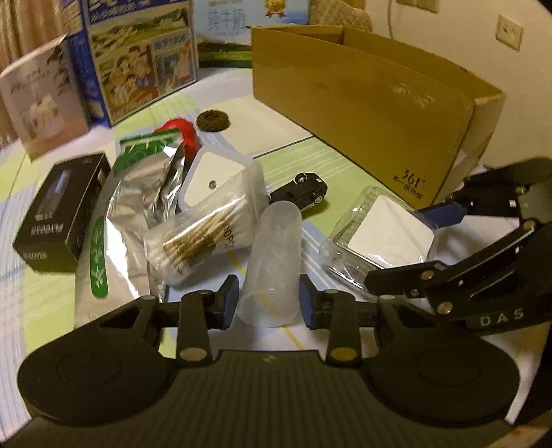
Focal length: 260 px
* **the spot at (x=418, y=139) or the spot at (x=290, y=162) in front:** spot at (x=418, y=139)
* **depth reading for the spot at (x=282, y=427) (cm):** 3.7
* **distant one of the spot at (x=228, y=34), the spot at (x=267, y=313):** spot at (x=228, y=34)
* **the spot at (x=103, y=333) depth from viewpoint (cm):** 6.0
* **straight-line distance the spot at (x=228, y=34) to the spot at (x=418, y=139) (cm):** 50.0
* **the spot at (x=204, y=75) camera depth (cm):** 50.0
